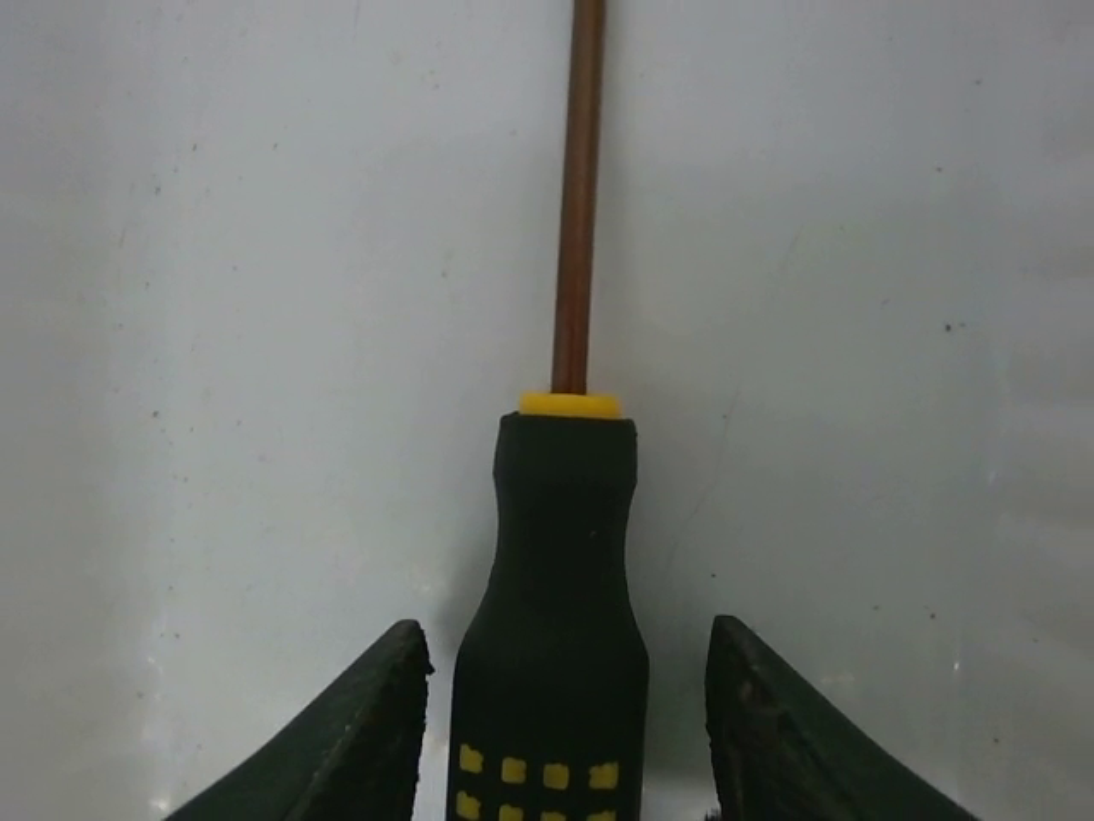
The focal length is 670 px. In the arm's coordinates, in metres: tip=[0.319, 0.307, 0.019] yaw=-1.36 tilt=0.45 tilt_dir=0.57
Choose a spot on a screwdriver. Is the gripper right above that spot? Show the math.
Screwdriver: at (552, 659)
Going straight down, the gripper lands at: (567, 655)
Offset right in the image ≈ 0.001 m
Offset up in the image ≈ 0.006 m
Image right, in the arm's axes = (cos(yaw), sin(yaw)) = (cos(-1.36), sin(-1.36)) = (0.209, -0.978)
Image up, in the arm's axes = (-sin(yaw), cos(yaw)) = (0.978, 0.209)
Move = offset right × image right + offset up × image up = 0.001 × (0.209, -0.978) + 0.006 × (0.978, 0.209) = (0.006, 0.000) m
Goal = tip + move = (0.319, 0.307) + (0.006, 0.000) = (0.325, 0.307) m
Length of the move = √(0.006² + 0.000²) = 0.006 m
Lined up (within 0.02 m)? 0.006 < 0.02, so yes
